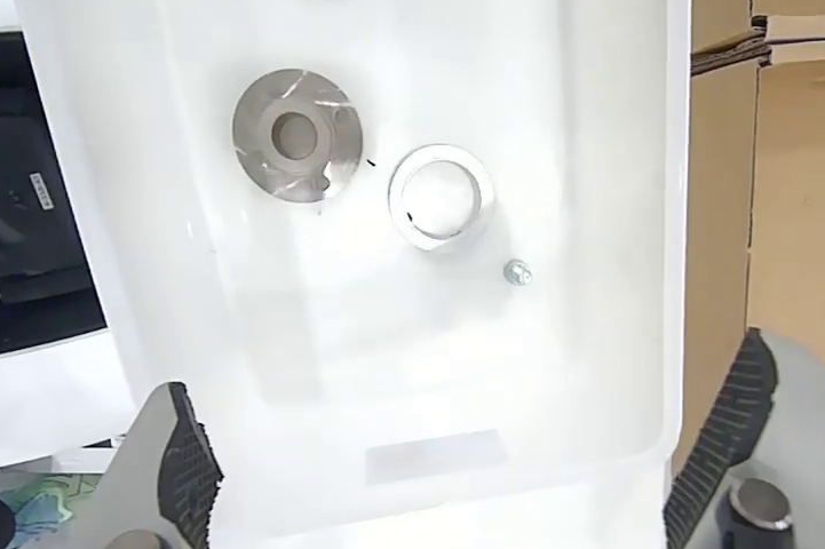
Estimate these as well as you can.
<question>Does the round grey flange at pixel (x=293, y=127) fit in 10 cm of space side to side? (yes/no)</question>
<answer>yes</answer>
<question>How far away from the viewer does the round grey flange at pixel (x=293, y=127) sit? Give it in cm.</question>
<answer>The camera is 23.0 cm from the round grey flange at pixel (x=293, y=127).</answer>
